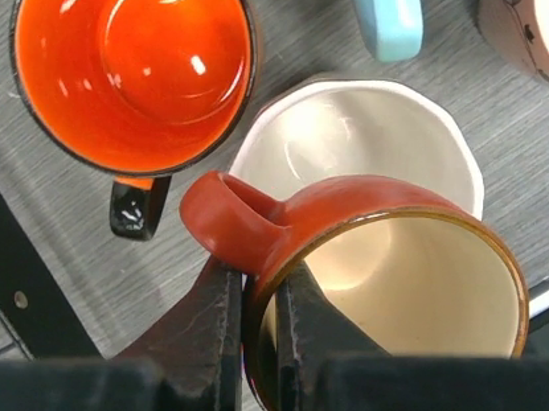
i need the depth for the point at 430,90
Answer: 282 mm
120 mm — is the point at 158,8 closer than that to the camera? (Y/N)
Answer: N
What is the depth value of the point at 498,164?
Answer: 291 mm
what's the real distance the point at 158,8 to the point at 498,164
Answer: 185 mm
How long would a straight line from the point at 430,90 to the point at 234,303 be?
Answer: 207 mm
